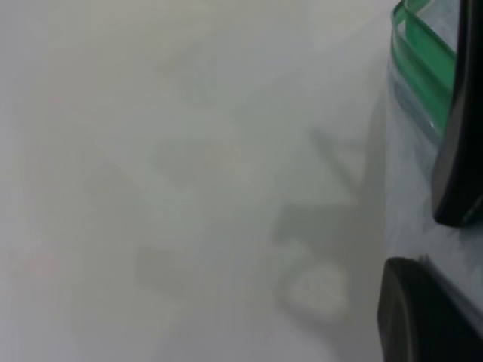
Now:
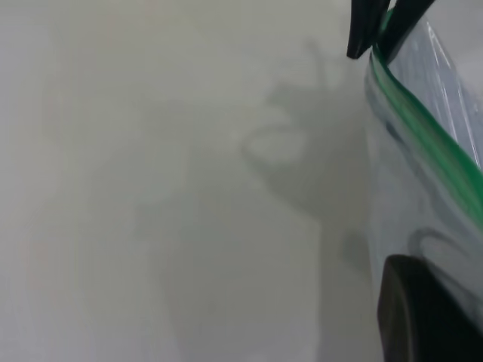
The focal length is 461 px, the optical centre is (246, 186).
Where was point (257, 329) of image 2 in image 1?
out of view
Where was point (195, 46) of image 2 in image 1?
[141, 91]
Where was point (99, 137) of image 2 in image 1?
[35, 214]
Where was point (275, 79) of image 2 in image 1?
[236, 117]
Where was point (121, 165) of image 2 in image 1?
[61, 246]
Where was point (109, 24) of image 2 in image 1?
[43, 80]
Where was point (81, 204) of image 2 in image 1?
[16, 302]
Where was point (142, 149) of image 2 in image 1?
[85, 223]
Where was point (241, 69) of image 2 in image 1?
[195, 111]
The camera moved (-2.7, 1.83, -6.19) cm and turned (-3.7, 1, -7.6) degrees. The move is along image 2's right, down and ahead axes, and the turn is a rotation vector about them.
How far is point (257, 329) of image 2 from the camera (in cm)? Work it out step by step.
Same point in image 1: out of view, so can't triangulate
Estimated depth ≈ 28.4 cm
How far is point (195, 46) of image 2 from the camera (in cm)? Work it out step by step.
Same point in image 1: (141, 91)
Lens distortion: small
Corrected for the turn = (141, 91) rotated by (3.7, -1, 7.6) degrees = (146, 45)
Shift in x = 146 − 195 = -49 px
Pixels from centre = 146 − 246 = -100 px
Depth = (focal length × move right − pixels from centre × move ahead) ÷ shift = (461 × (-2.7) − (-100) × (-6.19)) ÷ (-49) = (-1244.7 − 619) ÷ (-49) = -1863.7 ÷ (-49) = 38.0 cm
